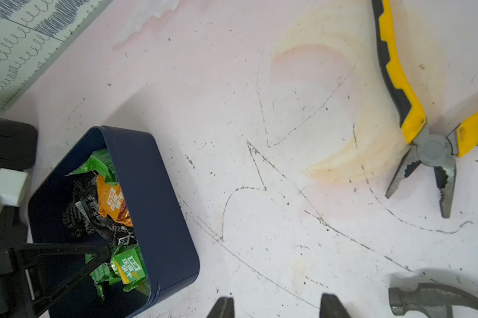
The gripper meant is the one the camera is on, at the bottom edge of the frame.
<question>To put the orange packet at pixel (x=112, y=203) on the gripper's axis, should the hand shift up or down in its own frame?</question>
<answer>It's down.</answer>
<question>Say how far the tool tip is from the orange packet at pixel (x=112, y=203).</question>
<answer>Estimated at 24.7 centimeters.</answer>
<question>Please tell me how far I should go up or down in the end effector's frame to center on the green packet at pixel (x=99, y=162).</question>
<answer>It's 3.2 centimeters down in the gripper's frame.</answer>
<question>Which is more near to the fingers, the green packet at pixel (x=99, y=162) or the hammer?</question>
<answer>Nearer: the hammer</answer>
